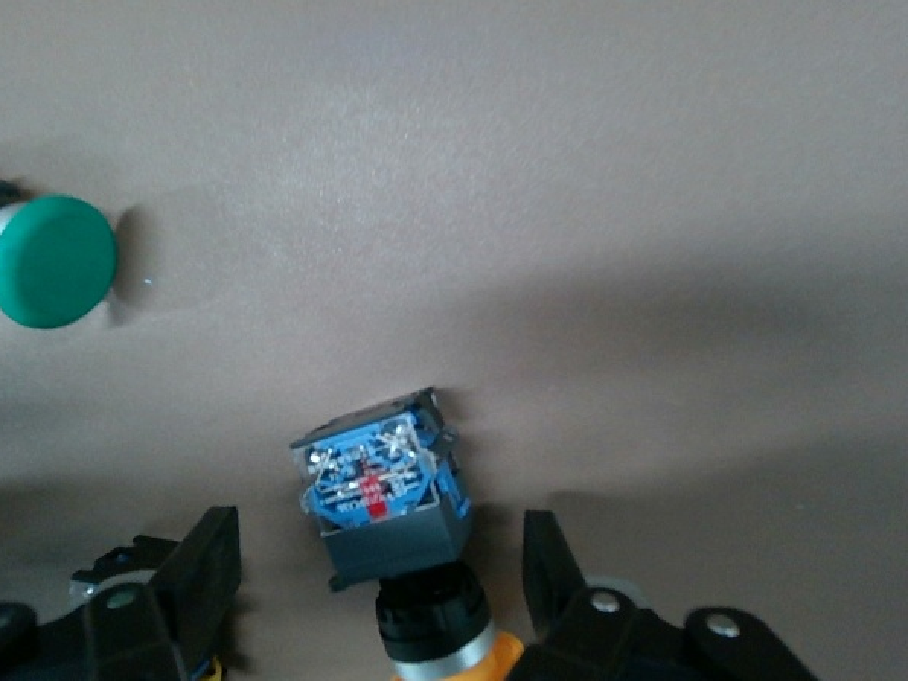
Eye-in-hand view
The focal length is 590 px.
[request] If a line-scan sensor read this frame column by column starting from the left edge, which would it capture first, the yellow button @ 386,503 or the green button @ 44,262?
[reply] The green button
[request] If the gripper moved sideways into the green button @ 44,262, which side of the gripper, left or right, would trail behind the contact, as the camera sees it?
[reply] Right
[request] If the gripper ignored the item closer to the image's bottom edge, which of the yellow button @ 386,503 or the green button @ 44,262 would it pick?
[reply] The green button
